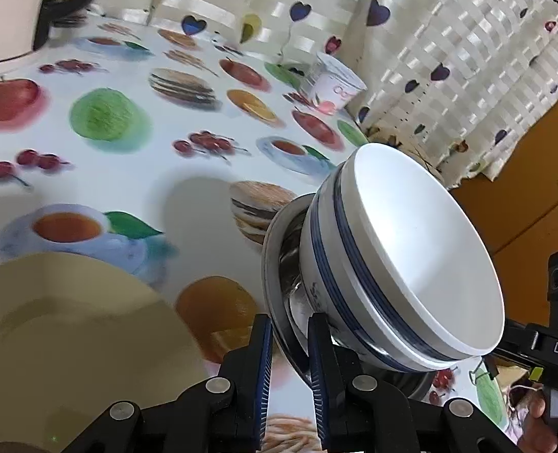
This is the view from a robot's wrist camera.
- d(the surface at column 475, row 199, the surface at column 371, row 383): 116.6 centimetres
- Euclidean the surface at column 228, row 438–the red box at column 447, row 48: No red box in view
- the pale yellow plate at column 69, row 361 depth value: 12.7 centimetres
